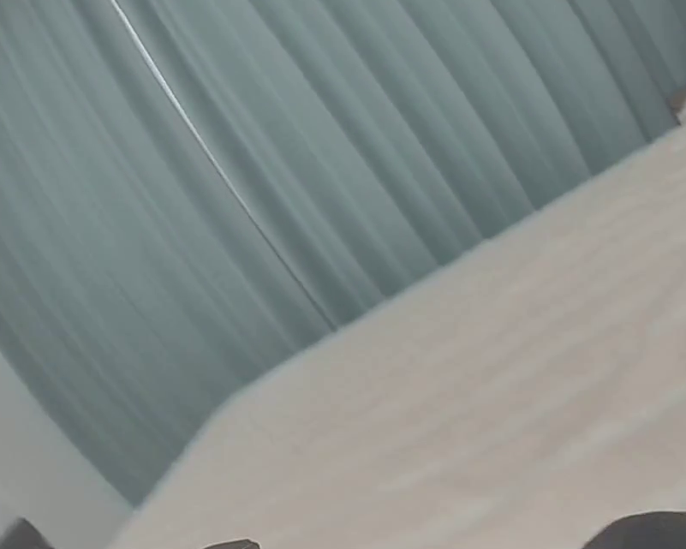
Compared with point (616, 261), point (185, 499) is farther from the lens by 0.3 m.
The depth of point (247, 142) is 1.5 m.
Point (560, 192) has a depth from the camera of 1.3 m.
